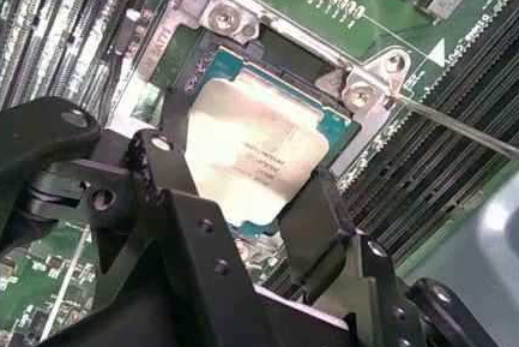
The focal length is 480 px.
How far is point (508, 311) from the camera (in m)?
0.15
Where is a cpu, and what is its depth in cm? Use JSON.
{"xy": [253, 149], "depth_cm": 14.3}
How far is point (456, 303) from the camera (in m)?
0.11
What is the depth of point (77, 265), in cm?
18.8
